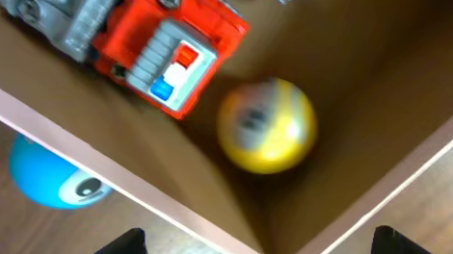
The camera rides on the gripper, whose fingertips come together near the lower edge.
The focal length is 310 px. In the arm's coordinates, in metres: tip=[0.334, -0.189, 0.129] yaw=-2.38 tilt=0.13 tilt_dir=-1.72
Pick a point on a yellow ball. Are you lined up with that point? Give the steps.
Yellow ball: pixel (267, 117)
Where the gripper would land: (246, 136)
Offset right in the image ≈ 0.012 m
Offset up in the image ≈ 0.011 m
Image right, in the arm's axes = (cos(yaw), sin(yaw)) = (cos(-2.38), sin(-2.38)) = (-0.724, -0.690)
Image up, in the arm's axes = (-sin(yaw), cos(yaw)) = (0.690, -0.724)
Move = offset right × image right + offset up × image up = 0.012 × (-0.724, -0.690) + 0.011 × (0.690, -0.724) = (-0.001, -0.016) m
Target = tip + move = (0.334, -0.189) + (-0.001, -0.016) = (0.333, -0.205) m
Length of the move = √((-0.001)² + (-0.016)²) = 0.016 m
Lined up (within 0.02 m)? 0.016 < 0.02, so yes
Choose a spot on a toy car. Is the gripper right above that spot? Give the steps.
Toy car: pixel (128, 12)
Where the gripper would land: (246, 136)
Offset right in the image ≈ -0.050 m
Offset up in the image ≈ 0.065 m
Image right, in the arm's axes = (cos(yaw), sin(yaw)) = (cos(-2.38), sin(-2.38)) = (-0.724, -0.690)
Image up, in the arm's axes = (-sin(yaw), cos(yaw)) = (0.690, -0.724)
Move = offset right × image right + offset up × image up = -0.050 × (-0.724, -0.690) + 0.065 × (0.690, -0.724) = (0.081, -0.013) m
Target = tip + move = (0.334, -0.189) + (0.081, -0.013) = (0.415, -0.202) m
Length of the move = √(0.081² + (-0.013)²) = 0.082 m
Lined up (within 0.02 m)? 0.082 ≥ 0.02, so no
